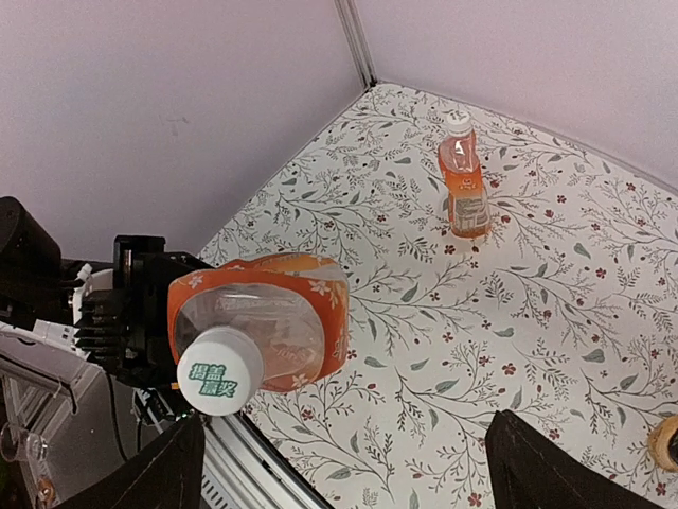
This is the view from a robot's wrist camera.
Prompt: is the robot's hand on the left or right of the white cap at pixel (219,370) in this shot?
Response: Right.

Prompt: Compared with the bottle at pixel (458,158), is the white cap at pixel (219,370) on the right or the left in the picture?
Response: Left.

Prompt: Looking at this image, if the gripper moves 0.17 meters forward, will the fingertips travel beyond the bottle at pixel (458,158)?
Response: No.

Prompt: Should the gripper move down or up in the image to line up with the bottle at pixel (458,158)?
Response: Up.

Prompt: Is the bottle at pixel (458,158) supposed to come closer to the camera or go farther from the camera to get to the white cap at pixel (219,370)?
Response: Closer.

